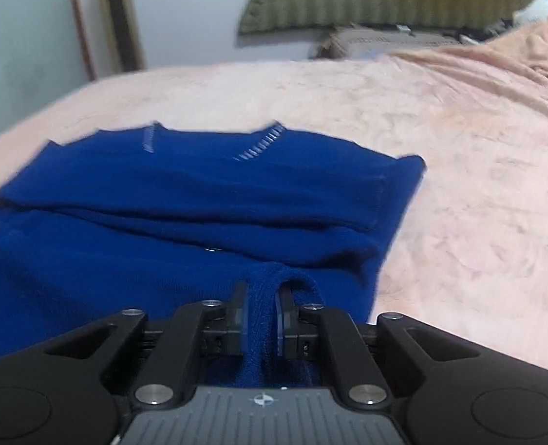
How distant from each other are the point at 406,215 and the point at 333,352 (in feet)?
0.721

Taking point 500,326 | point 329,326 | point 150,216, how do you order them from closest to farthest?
point 329,326 → point 500,326 → point 150,216

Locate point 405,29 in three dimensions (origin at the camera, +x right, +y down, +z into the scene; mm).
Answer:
(547, -781, 1268)

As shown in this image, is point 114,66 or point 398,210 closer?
point 398,210

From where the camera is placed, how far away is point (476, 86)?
499mm

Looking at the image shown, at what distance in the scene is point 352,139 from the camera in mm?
388

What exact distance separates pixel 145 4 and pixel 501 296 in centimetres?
165.4

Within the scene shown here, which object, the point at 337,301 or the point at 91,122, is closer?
the point at 337,301

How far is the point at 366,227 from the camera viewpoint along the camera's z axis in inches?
9.75

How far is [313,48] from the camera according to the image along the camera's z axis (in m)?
1.397

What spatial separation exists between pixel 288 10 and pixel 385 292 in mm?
1413

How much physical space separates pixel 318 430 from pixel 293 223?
216mm

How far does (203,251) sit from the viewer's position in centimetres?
25.8

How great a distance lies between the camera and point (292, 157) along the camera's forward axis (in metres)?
0.357

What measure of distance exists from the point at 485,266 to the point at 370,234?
86 millimetres

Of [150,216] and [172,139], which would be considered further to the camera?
[172,139]

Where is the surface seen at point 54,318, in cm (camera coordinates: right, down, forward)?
(-12.6, 5.7, 17.8)

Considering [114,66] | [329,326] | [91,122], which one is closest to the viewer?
[329,326]

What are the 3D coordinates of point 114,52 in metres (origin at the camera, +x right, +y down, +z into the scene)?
(-0.622, -0.660, 1.214)

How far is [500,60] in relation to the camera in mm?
534

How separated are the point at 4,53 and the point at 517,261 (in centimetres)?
145.2

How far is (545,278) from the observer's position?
7.69 inches

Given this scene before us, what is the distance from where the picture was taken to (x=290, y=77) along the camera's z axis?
617mm
